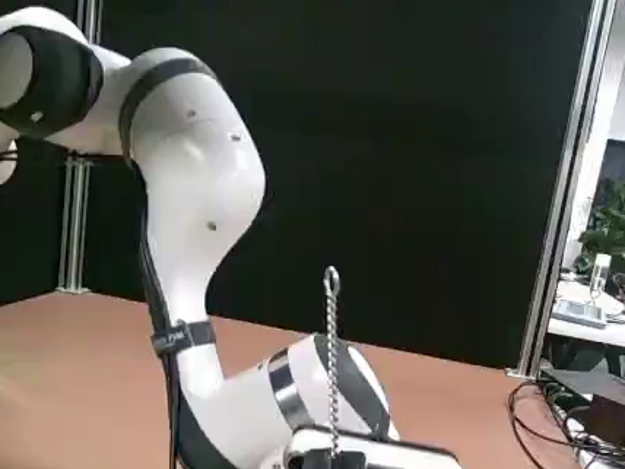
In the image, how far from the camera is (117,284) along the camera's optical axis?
1.54m

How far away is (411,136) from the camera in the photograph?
134.3cm

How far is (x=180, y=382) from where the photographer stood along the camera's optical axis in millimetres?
447

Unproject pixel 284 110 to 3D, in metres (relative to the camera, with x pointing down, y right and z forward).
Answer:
(-0.295, -0.064, 1.399)

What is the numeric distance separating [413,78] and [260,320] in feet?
2.30

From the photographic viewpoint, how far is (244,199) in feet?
1.68

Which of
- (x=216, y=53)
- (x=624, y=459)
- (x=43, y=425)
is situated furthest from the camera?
(x=216, y=53)

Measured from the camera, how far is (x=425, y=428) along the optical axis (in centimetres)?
94.5

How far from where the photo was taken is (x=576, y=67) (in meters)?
1.25

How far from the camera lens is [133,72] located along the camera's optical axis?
56.3 centimetres

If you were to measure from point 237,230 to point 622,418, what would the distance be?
2.590 ft

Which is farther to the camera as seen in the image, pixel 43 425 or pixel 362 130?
pixel 362 130

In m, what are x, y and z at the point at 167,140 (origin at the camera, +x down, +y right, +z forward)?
(-0.081, -0.126, 0.520)

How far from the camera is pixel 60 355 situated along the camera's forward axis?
3.531 feet

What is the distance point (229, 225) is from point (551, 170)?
101.2 centimetres

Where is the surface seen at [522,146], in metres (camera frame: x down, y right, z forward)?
(-0.204, 0.490, 1.295)

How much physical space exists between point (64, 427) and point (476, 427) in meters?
0.67

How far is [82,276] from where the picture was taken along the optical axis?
155.4 cm

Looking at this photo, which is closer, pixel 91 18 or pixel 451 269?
pixel 451 269

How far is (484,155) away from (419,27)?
329 millimetres

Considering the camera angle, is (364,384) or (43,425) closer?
(364,384)

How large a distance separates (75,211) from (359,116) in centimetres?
77.0

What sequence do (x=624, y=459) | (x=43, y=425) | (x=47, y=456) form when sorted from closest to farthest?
(x=47, y=456), (x=43, y=425), (x=624, y=459)
